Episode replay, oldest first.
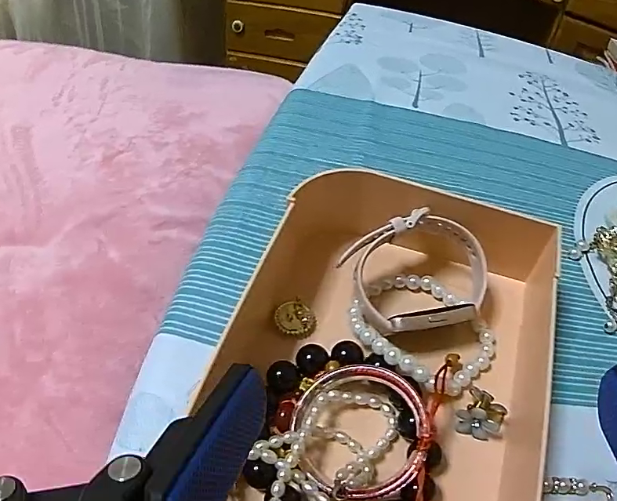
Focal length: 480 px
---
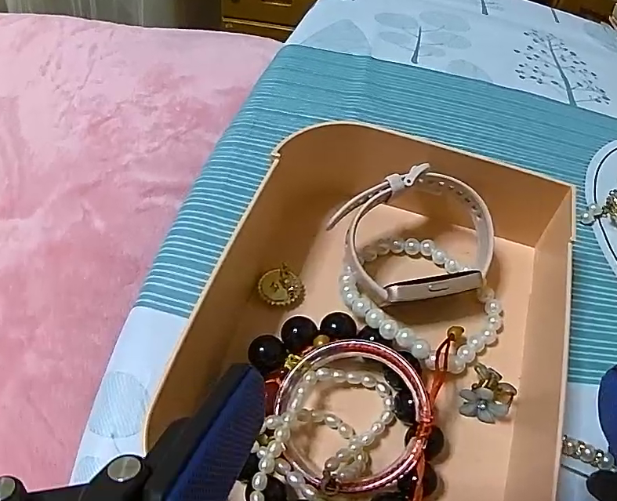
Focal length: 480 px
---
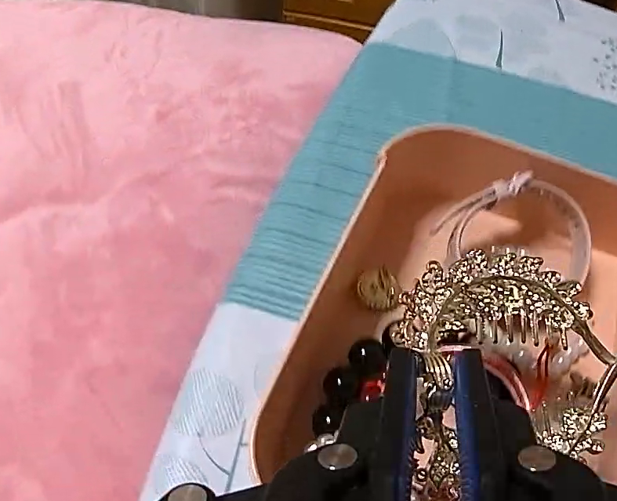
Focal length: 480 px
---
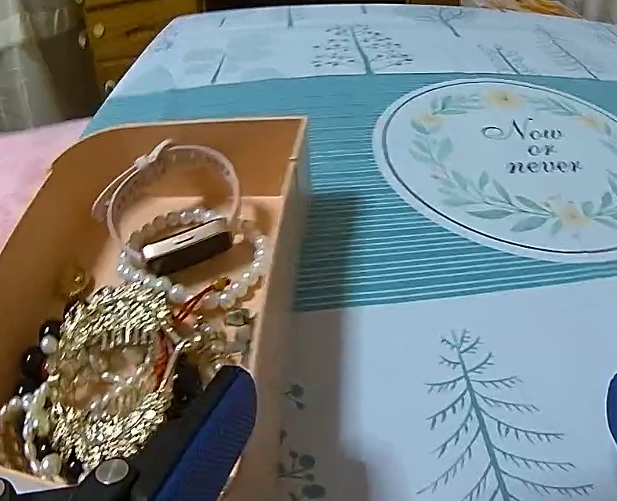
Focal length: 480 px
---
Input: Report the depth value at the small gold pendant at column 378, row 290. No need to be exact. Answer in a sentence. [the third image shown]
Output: The camera depth at the small gold pendant at column 378, row 290 is 21 cm.
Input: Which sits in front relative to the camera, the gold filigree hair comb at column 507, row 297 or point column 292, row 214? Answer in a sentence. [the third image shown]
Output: Of the gold filigree hair comb at column 507, row 297 and point column 292, row 214, nearest the camera position is the gold filigree hair comb at column 507, row 297.
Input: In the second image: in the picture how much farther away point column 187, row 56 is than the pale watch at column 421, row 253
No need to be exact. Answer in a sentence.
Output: From the viewpoint, point column 187, row 56 is farther than the pale watch at column 421, row 253 by approximately 33 cm.
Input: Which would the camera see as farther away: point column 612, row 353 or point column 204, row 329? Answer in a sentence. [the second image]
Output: Between point column 204, row 329 and point column 612, row 353, the one that lies farther from the camera is point column 612, row 353.
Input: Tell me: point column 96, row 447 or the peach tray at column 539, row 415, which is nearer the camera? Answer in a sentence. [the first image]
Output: The nearer to the camera, of point column 96, row 447 and the peach tray at column 539, row 415, is the peach tray at column 539, row 415.
